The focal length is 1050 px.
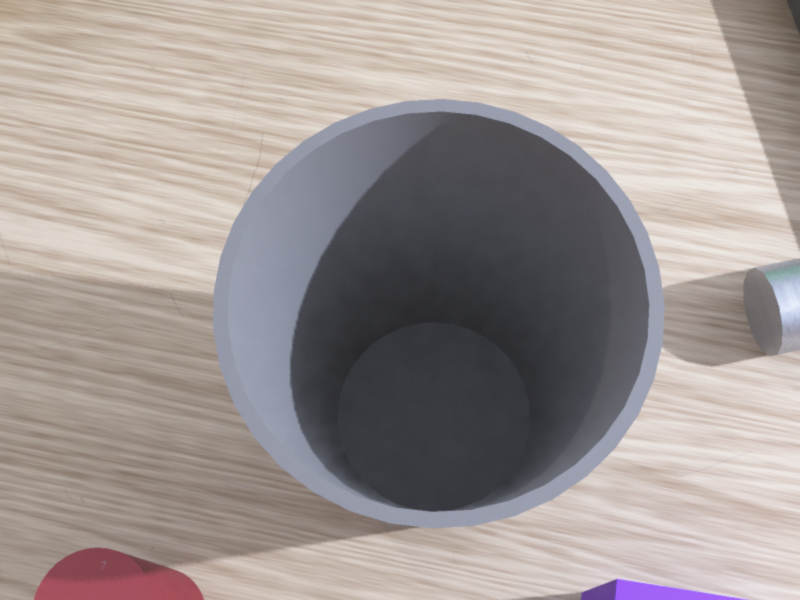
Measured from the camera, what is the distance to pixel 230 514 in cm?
30.7

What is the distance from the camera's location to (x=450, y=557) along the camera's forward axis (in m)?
0.30

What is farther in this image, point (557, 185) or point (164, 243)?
point (164, 243)

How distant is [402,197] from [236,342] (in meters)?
0.06

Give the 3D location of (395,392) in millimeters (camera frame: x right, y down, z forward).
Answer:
(-1, 28, 313)

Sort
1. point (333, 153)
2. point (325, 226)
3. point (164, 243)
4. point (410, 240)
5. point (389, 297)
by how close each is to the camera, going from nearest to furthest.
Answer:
point (333, 153) → point (325, 226) → point (410, 240) → point (389, 297) → point (164, 243)

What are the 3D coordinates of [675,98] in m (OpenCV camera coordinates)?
(0.091, -0.067, 0.347)

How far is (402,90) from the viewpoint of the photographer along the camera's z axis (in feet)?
1.15

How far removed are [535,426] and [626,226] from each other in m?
0.10

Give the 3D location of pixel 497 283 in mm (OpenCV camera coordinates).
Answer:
(27, -4, 285)

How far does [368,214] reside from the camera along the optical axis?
0.834 feet

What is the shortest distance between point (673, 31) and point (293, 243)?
0.18 meters

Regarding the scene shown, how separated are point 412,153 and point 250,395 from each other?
0.223 feet

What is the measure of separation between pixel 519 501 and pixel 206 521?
13.9cm

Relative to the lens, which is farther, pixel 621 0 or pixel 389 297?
pixel 621 0

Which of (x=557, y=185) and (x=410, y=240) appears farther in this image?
(x=410, y=240)

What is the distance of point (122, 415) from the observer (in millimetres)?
317

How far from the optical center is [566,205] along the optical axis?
23.3 centimetres

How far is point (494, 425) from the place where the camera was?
31.0cm

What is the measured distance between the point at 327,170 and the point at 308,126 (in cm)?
12.2

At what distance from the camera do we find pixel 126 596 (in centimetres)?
24.1

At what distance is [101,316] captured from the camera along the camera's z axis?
0.33m

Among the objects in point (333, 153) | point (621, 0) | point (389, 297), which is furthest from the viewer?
point (621, 0)
